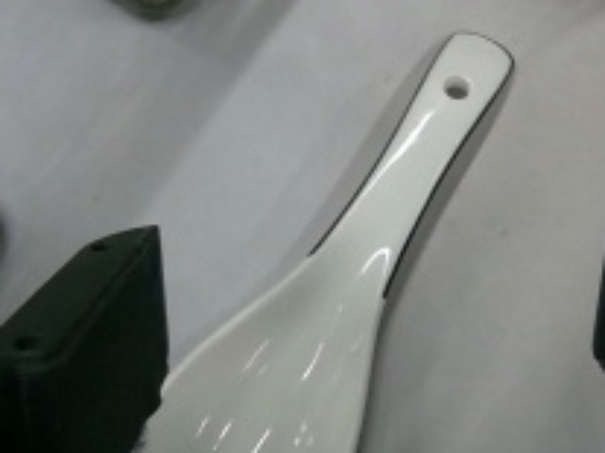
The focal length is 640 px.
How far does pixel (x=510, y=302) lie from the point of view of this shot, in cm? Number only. 14
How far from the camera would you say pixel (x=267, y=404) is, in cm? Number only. 14
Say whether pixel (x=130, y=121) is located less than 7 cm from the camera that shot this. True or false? False
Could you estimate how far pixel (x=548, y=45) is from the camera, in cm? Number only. 16
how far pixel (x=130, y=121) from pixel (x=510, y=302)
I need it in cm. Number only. 10
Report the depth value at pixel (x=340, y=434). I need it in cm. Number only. 14
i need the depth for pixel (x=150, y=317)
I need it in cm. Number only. 9
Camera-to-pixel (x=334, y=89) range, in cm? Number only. 16
